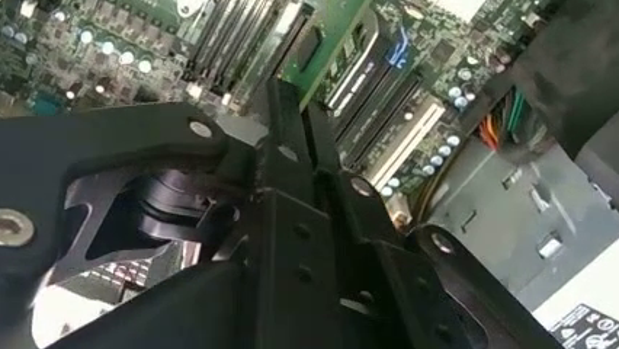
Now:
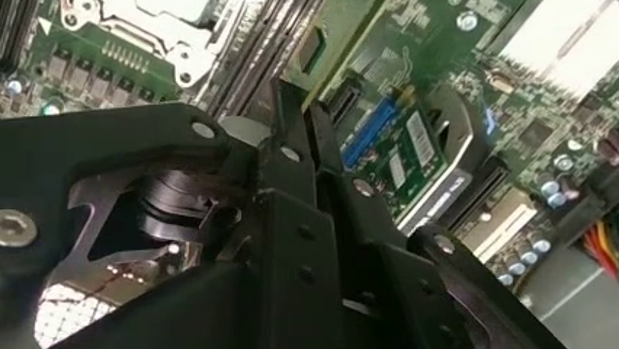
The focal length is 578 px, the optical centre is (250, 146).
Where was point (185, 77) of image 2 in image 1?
[184, 9]
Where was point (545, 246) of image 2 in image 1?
[456, 140]
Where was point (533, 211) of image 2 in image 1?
[443, 109]
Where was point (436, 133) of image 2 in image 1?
[359, 37]
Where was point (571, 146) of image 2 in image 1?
[470, 61]
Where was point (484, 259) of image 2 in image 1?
[409, 150]
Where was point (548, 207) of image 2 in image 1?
[455, 108]
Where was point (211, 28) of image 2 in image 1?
out of view
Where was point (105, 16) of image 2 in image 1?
out of view
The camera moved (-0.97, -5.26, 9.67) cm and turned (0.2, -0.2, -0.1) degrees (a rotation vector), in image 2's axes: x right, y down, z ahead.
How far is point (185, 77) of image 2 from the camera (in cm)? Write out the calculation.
Match in image 1: (184, 9)
Lens distortion: small
Without the rotation = (184, 9) rotated by (-0.2, 0.2, 0.1) degrees = (186, 11)
Shift in y = 11 - 77 = -66 px
Pixels from centre = 11 - 146 = -135 px
Depth = (focal length * move down - pixels from centre * move ahead) / shift = (578 * (-5.26) - (-135) * 9.67) / (-66) = (-3040.28 - (-1305.45)) / (-66) = -1734.83 / (-66) = 26.3 cm
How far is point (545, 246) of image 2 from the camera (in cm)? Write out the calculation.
Match in image 1: (456, 140)
Lens distortion: small
Without the rotation = (456, 140) rotated by (-0.2, 0.2, 0.1) degrees = (458, 142)
Shift in y = 142 - 246 = -104 px
Pixels from centre = 142 - 146 = -4 px
Depth = (focal length * move down - pixels from centre * move ahead) / shift = (578 * (-5.26) - (-4) * 9.67) / (-104) = (-3040.28 - (-38.68)) / (-104) = -3001.6 / (-104) = 28.9 cm
